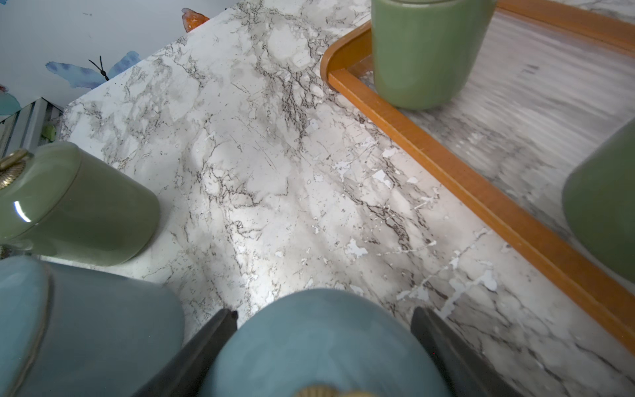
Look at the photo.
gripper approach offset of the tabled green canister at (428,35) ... 9.2 centimeters
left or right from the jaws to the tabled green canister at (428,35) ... right
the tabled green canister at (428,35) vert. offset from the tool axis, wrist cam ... up: 10.8 centimeters
